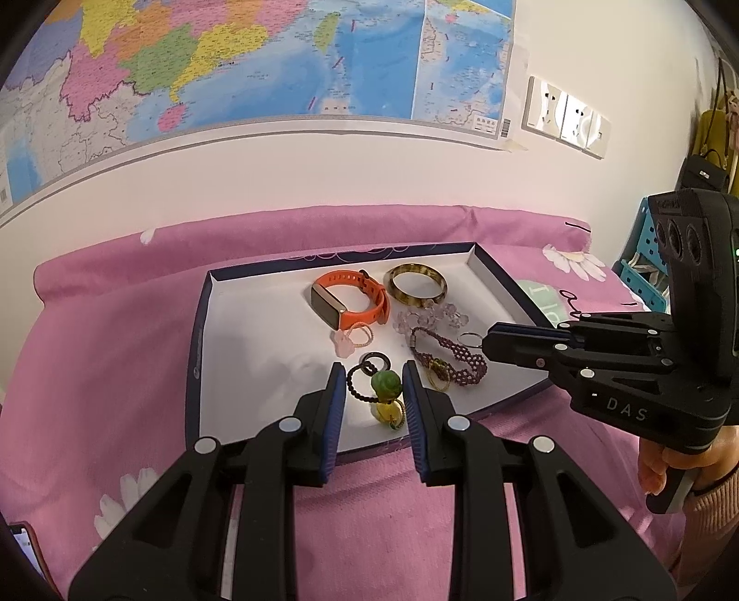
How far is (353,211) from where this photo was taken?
33.4 centimetres

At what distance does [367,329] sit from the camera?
241mm

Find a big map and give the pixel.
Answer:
(231, 60)

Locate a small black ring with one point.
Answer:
[374,358]

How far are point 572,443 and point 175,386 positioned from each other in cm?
32.0

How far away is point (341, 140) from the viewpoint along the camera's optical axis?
0.939 feet

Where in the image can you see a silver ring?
(471,340)

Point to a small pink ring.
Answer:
(354,335)

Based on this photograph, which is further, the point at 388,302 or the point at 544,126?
the point at 544,126

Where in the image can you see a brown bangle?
[416,285]

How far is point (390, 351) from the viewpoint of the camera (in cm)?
22.8

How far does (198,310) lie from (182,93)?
23.5 cm

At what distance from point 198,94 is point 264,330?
26.1 centimetres

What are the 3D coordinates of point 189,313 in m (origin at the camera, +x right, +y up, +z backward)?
(-0.173, -0.014, -0.229)

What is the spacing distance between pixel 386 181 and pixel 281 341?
9.17 inches

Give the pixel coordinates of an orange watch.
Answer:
[351,301]

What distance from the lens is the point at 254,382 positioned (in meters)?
0.19

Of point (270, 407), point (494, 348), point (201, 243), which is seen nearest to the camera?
point (494, 348)

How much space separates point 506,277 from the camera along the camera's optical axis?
0.28m

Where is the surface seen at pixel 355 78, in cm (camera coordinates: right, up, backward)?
(-1.8, 23.9, -24.0)

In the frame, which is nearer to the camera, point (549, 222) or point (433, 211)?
point (433, 211)

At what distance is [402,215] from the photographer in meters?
0.35

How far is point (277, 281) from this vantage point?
0.27 metres
